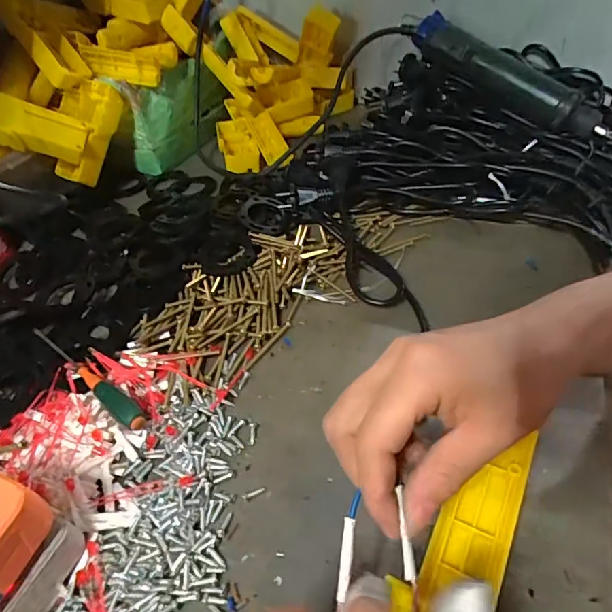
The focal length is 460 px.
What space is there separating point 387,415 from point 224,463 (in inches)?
5.96

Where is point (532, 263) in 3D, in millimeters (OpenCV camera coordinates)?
(196, -37, 399)

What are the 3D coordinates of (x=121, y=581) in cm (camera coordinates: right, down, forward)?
(-9.9, 14.8, 24.9)

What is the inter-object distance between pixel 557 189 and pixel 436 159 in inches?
4.62

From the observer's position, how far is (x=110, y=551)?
0.26 metres

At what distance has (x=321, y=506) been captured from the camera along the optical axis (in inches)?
10.63

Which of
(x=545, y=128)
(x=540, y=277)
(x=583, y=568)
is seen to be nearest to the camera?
(x=583, y=568)

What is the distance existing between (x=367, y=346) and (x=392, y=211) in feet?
0.59

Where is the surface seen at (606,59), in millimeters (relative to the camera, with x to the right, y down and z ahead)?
(413, -339, 637)

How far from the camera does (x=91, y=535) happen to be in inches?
10.60

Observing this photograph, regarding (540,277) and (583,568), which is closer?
(583,568)

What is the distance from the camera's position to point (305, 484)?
0.28m

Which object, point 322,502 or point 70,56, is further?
point 70,56

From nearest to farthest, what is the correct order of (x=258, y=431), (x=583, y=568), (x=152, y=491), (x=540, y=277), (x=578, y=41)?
(x=583, y=568)
(x=152, y=491)
(x=258, y=431)
(x=540, y=277)
(x=578, y=41)

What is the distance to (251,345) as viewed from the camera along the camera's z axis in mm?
366

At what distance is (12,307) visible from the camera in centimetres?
43.3

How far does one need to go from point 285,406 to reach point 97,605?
0.501 ft

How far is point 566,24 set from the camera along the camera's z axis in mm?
576

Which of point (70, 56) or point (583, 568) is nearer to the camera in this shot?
point (583, 568)

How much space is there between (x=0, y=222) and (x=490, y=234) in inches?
20.12

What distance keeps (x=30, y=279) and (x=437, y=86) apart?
0.48 m

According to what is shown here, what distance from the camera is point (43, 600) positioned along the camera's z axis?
0.796 ft

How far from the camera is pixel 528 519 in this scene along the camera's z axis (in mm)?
255
